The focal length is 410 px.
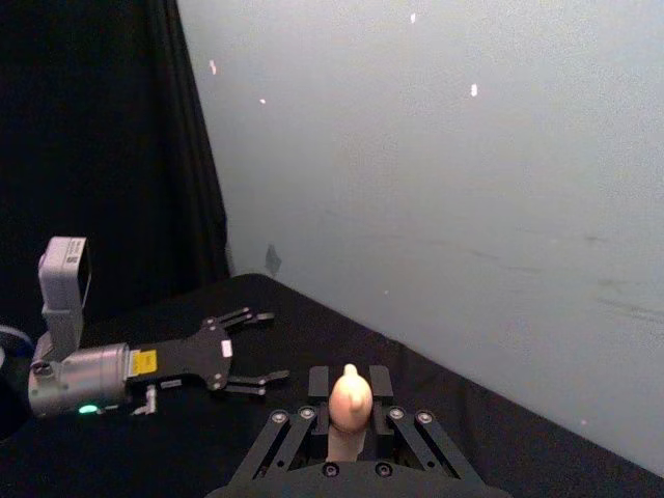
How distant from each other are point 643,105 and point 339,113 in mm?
376

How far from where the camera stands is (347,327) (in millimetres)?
691

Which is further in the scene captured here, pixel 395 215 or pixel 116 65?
pixel 116 65

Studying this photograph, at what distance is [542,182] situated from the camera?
0.407m

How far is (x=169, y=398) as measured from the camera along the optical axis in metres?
0.554

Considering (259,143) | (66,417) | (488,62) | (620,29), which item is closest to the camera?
(620,29)

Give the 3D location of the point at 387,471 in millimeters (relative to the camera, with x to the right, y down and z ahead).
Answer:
(14, 55, 100)

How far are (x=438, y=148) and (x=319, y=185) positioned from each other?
0.252 m

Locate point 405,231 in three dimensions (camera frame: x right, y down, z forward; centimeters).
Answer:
(10.6, -2.4, 57.2)

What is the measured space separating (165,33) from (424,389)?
0.894 m

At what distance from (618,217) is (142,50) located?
0.949 meters

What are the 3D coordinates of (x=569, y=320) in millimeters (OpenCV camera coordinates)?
(251, 74, 425)

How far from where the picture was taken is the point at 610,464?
0.402 m

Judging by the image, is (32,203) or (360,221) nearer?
(360,221)

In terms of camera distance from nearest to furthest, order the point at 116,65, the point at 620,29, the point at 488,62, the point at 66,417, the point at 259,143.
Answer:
the point at 620,29 < the point at 488,62 < the point at 66,417 < the point at 259,143 < the point at 116,65

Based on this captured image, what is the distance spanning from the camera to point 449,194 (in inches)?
19.52

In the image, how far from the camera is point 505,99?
41.1 centimetres

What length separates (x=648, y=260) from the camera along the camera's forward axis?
35.4cm

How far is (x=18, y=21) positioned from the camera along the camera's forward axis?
0.754 m

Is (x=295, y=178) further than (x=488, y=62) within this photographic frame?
Yes

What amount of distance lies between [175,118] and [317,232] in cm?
46.4

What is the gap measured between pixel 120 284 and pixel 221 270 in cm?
24.0

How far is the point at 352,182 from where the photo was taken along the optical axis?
62.9cm
